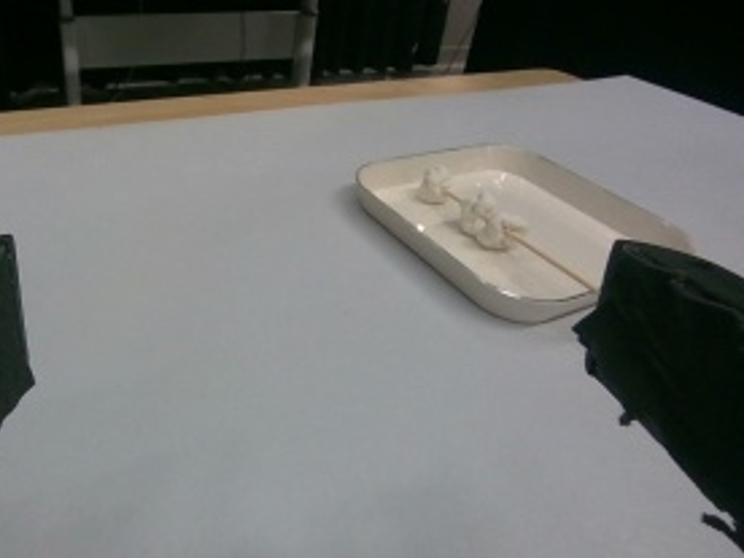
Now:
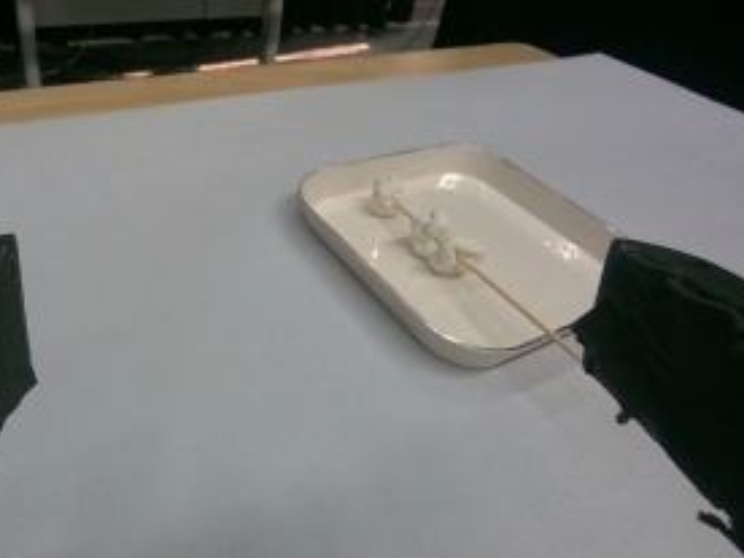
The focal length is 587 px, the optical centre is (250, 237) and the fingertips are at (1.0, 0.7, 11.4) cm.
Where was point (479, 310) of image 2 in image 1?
[525, 277]
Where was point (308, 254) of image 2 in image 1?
[366, 235]
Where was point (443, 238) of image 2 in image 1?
[490, 215]
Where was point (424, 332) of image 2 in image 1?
[479, 291]
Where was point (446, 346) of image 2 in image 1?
[500, 301]
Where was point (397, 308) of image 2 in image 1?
[453, 273]
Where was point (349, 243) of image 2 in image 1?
[407, 220]
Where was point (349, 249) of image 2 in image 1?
[407, 225]
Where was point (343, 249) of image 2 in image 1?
[401, 226]
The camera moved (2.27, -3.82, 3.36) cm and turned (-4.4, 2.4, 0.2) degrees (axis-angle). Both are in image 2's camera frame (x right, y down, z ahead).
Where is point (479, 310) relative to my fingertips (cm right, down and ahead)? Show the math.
Match in image 1: (525, 277)
Lens distortion: small
With the camera's turn undone = (525, 277) rotated by (4.4, -2.4, -0.2) degrees = (495, 231)
Parallax in y = 231 - 310 = -79 px
Pixels from centre = 231 - 237 = -6 px
Depth = (focal length * move down - pixels from centre * move ahead) / parallax = (587 * (-3.82) - (-6) * 3.36) / (-79) = (-2242.34 - (-20.16)) / (-79) = -2222.18 / (-79) = 28.1 cm
Right of the camera = (x - centre x) * depth / focal length = (479 - 250) * 28.1 / 587 = 11.0 cm
Down from the camera = (y - centre y) * depth / focal length = (310 - 237) * 28.1 / 587 = 3.5 cm
From the fingertips = (right, down, depth) - fingertips = (11.0, 3.5, 28.1) - (1.0, 0.7, 11.4) = (10.0, 2.8, 16.7) cm
Would closing now pinch that exact spot? no
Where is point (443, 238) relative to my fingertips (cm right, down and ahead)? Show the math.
Match in image 1: (490, 215)
Lens distortion: small
With the camera's turn undone = (490, 215) rotated by (4.4, -2.4, -0.2) degrees = (463, 170)
Parallax in y = 170 - 238 = -68 px
Pixels from centre = 170 - 237 = -67 px
Depth = (focal length * move down - pixels from centre * move ahead) / parallax = (587 * (-3.82) - (-67) * 3.36) / (-68) = (-2242.34 - (-225.12)) / (-68) = -2017.22 / (-68) = 29.7 cm
Right of the camera = (x - centre x) * depth / focal length = (443 - 250) * 29.7 / 587 = 9.8 cm
Down from the camera = (y - centre y) * depth / focal length = (238 - 237) * 29.7 / 587 = 0.1 cm
From the fingertips = (right, down, depth) - fingertips = (9.8, 0.1, 29.7) - (1.0, 0.7, 11.4) = (8.8, -0.6, 18.3) cm
Would closing now pinch that exact spot? no
